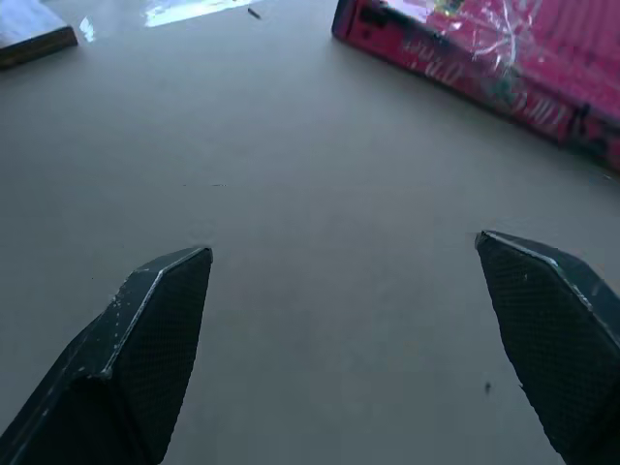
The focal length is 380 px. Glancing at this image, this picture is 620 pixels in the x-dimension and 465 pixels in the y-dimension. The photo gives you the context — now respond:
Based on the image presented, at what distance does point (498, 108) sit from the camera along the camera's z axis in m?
0.204

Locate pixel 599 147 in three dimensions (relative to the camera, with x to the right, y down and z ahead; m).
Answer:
(0.146, -0.044, 0.191)

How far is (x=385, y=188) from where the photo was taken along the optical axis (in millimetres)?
161

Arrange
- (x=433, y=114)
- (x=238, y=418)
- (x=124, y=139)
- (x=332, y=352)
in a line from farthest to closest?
(x=433, y=114), (x=124, y=139), (x=332, y=352), (x=238, y=418)

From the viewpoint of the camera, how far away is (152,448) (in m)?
0.065

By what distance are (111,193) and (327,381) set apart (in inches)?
3.86

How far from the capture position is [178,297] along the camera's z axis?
0.255ft

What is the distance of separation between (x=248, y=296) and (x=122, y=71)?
127 mm

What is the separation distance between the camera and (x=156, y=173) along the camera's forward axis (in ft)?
0.472

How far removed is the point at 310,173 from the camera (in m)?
0.158

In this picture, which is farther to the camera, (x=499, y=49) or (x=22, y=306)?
(x=499, y=49)

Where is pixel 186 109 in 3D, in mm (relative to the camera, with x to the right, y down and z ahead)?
(-54, -54, 166)

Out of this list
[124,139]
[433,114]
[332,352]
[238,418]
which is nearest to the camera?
[238,418]

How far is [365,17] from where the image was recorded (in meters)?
0.210

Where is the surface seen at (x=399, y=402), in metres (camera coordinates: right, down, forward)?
(0.025, 0.048, 0.107)

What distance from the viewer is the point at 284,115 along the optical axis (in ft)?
0.572

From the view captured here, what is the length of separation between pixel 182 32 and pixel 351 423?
19.8 centimetres

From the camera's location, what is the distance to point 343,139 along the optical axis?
173 millimetres

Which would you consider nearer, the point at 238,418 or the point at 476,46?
the point at 238,418

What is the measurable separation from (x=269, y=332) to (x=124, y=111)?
0.373 ft

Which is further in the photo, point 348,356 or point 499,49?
point 499,49

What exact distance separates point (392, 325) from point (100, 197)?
0.110 metres

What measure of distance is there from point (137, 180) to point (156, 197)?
0.011 meters
